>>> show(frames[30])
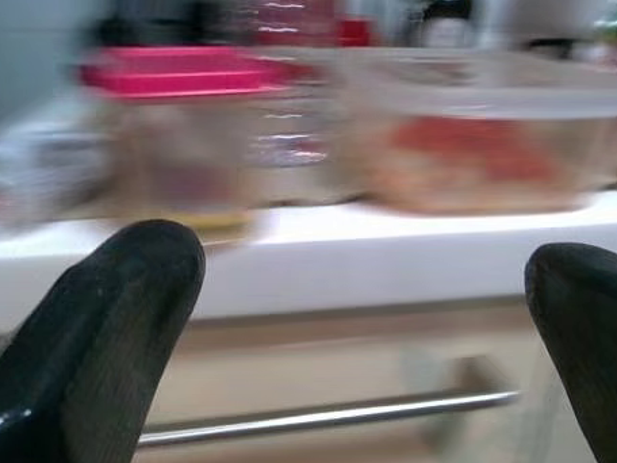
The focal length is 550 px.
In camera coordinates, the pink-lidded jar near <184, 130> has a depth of 8.2 inches.
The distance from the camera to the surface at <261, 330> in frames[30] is 9.9 inches.
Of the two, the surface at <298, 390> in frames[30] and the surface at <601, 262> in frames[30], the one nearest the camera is the surface at <601, 262> in frames[30].
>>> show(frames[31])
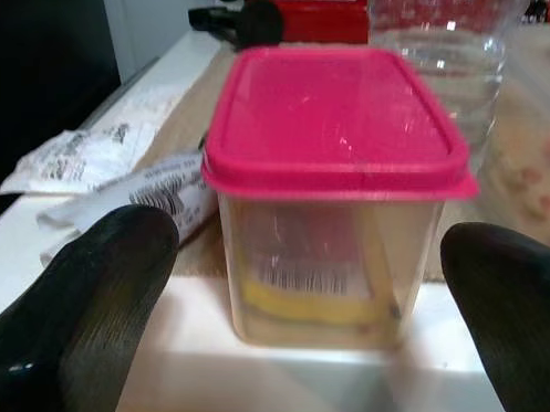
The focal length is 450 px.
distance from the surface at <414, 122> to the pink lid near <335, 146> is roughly 1.1 inches
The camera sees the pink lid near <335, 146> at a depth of 4.4 inches.
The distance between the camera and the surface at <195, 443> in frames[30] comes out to 9.9 inches.
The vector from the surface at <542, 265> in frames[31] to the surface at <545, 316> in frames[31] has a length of 0.3 inches.
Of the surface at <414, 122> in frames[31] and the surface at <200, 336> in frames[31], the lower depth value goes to the surface at <414, 122> in frames[31].
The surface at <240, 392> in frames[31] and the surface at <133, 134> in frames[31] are 7.1 inches apart.
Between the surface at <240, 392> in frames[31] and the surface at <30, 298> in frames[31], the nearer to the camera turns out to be the surface at <30, 298> in frames[31].
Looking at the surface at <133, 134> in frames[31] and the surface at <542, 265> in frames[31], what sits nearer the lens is the surface at <542, 265> in frames[31].
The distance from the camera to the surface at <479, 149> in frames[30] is 9.3 inches.
